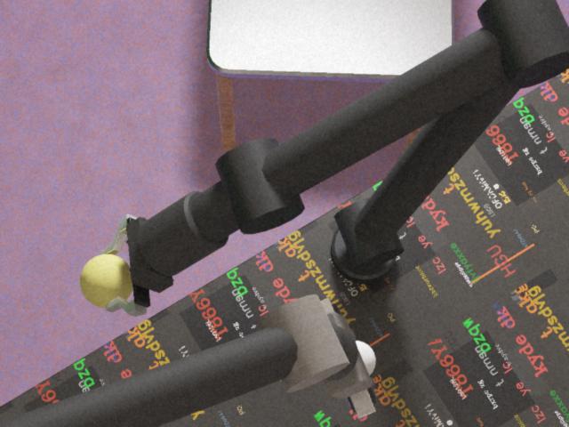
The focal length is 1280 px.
**Question:** The ball at column 106, row 279 vs the spot at pixel column 523, row 101: is the first one farther from the camera?
**Answer:** No.

**Question:** What's the camera's distance to the spot at pixel column 481, row 387? (Unit: meters)
**Answer:** 1.64m.

**Question:** Measure how much further back the spot at pixel column 444, row 395 is relative to the spot at pixel column 509, row 35. (Unit: meters)
**Answer:** 0.56m.

**Question:** From the ball at column 106, row 279, how far is the spot at pixel column 390, row 244? (Unit: meters)
**Answer:** 0.39m.

